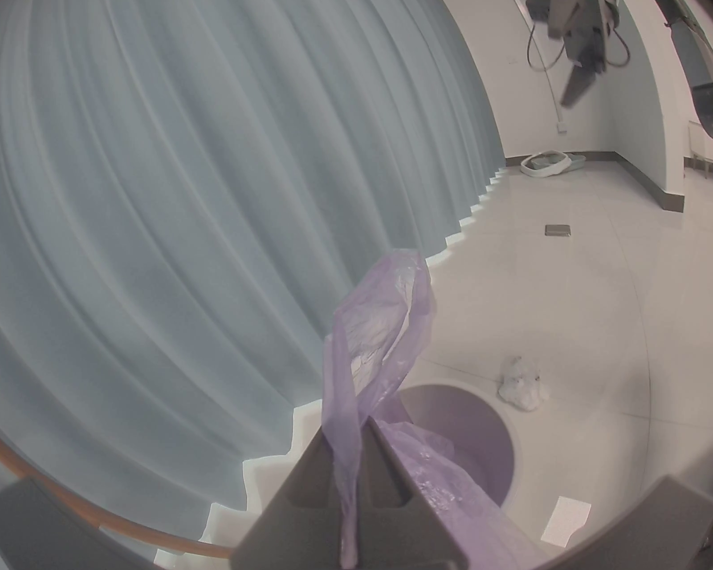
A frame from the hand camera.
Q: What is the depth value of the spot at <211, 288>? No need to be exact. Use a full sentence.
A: The camera sees the spot at <211, 288> at a depth of 39 centimetres.
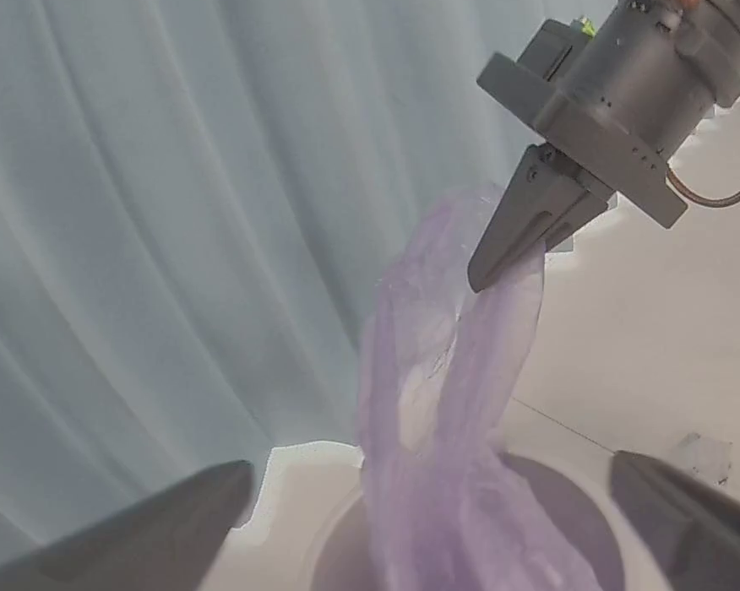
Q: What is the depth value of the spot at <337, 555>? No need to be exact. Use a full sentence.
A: The camera sees the spot at <337, 555> at a depth of 31 centimetres.
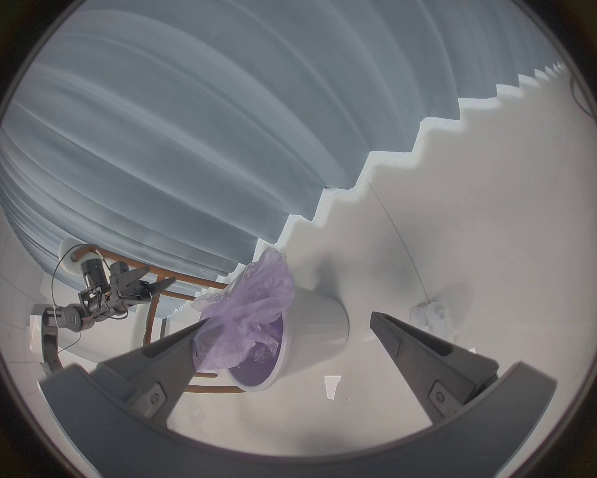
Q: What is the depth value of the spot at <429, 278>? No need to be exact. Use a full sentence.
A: The camera sees the spot at <429, 278> at a depth of 27 centimetres.
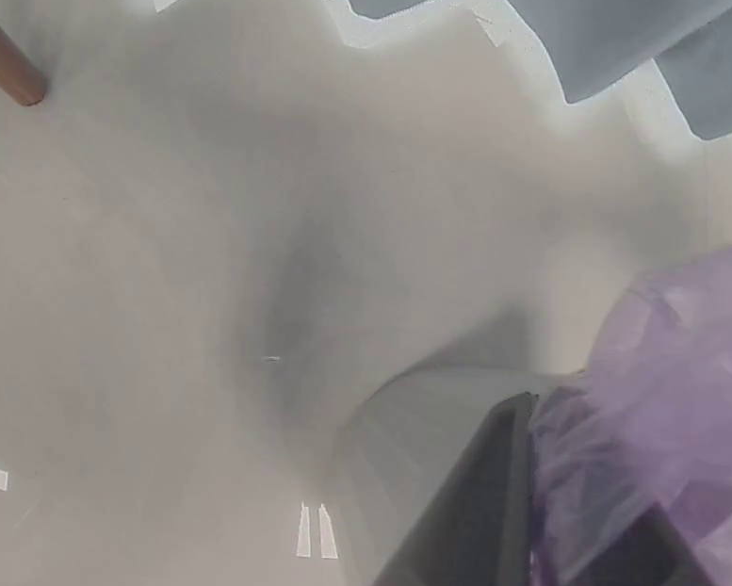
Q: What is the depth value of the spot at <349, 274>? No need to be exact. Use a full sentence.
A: The camera sees the spot at <349, 274> at a depth of 38 centimetres.
